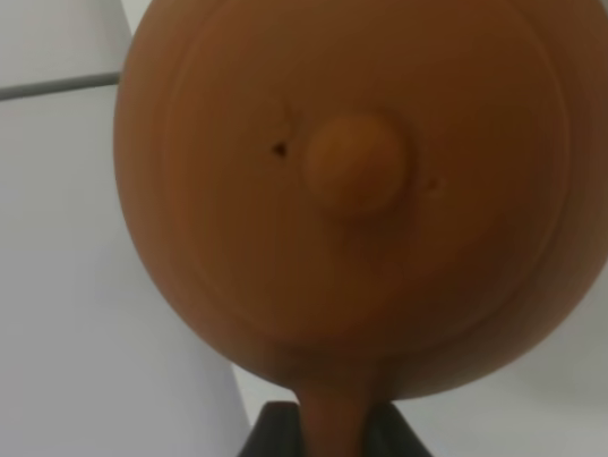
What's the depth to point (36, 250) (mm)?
The camera is 236 mm from point (36, 250).
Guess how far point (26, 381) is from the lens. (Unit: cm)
Somewhere near 23.5 cm.
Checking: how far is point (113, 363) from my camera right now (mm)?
About 238 mm.
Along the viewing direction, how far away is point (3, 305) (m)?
Maybe 0.234 m.
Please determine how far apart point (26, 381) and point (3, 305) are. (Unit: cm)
Roughly 2.7 cm in a straight line.
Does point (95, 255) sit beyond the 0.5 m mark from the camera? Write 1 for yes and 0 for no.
0
